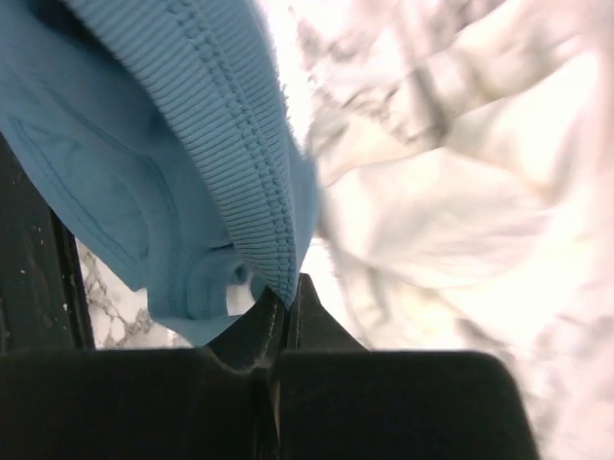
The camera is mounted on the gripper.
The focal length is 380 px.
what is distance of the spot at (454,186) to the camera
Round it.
I'd say 24 centimetres.
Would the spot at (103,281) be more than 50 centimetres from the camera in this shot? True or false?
false
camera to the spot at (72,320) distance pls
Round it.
Around 27 centimetres.
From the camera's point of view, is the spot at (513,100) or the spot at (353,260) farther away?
The spot at (353,260) is farther.
